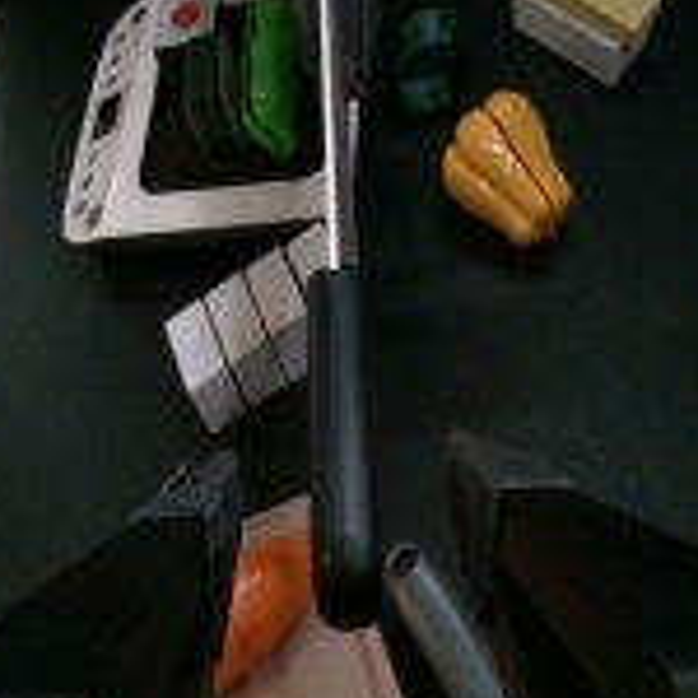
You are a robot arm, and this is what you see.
(1) Give the depth of the point at (267, 607) relative to the camera. (in cm) Roughly is fine. Answer in JSON.
Solution: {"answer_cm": 29}
(2) Measure the point at (62, 295) to the point at (570, 183), straight line. (in cm) Roughly is fine. Answer in JSON.
Solution: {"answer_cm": 28}
(3) I want to know how far the point at (332, 337) is from the camera. (in cm) Roughly is fine. Answer in JSON.
Solution: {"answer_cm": 14}
(4) How far away from the viewer does the point at (328, 411) sit, in cm? Roughly is fine. Answer in JSON.
Solution: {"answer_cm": 13}
